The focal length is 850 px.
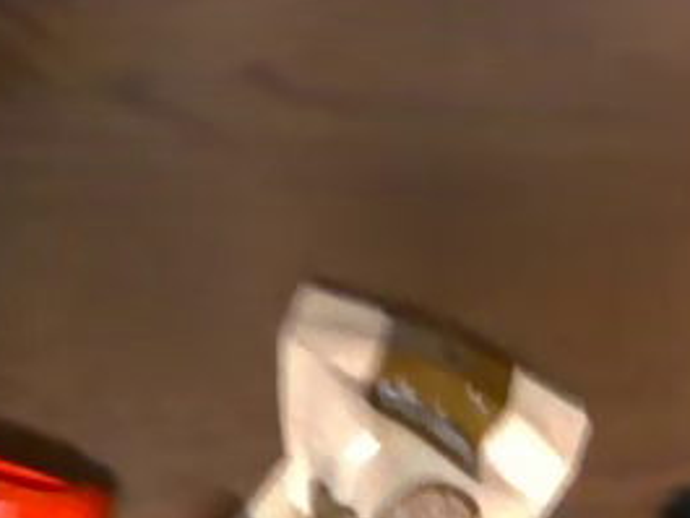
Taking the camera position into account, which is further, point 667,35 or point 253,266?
point 667,35

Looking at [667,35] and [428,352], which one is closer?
[428,352]

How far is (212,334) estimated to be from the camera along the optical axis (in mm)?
424

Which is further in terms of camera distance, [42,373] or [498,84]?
[498,84]

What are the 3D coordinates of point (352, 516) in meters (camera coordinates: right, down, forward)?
(0.003, 0.114, 0.378)

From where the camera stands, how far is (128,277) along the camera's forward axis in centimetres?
42.9

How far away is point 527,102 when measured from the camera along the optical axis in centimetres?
50.1

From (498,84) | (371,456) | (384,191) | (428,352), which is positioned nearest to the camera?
(371,456)

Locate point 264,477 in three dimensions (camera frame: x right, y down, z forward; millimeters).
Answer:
(-39, 104, 401)

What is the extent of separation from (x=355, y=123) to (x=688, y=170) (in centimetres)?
18.8

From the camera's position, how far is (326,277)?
0.44m

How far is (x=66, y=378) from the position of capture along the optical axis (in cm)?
40.5

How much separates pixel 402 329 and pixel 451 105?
14.0cm

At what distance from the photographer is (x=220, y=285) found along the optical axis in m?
0.43

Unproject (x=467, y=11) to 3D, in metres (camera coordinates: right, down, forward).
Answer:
(0.072, -0.149, 0.520)

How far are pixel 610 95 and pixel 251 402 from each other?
0.28 metres

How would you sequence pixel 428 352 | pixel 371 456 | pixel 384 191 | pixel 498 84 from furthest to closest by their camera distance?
pixel 498 84, pixel 384 191, pixel 428 352, pixel 371 456

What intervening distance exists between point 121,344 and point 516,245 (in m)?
0.21

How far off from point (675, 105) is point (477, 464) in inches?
9.85

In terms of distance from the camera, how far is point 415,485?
0.39 metres

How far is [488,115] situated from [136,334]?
0.765 ft

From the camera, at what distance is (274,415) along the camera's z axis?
0.41 metres

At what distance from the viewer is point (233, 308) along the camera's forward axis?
43.0 cm
